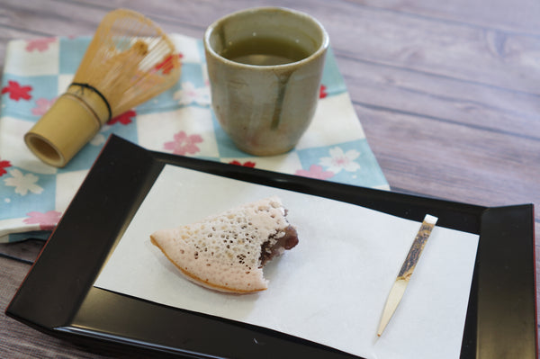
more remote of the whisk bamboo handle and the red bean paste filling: the whisk bamboo handle
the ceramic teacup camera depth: 381 mm
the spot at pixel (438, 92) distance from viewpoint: 489 mm
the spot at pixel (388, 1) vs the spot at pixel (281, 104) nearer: the spot at pixel (281, 104)
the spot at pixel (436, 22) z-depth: 559 mm
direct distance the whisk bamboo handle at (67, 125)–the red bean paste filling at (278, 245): 159 mm
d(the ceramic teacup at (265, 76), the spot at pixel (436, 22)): 234 mm
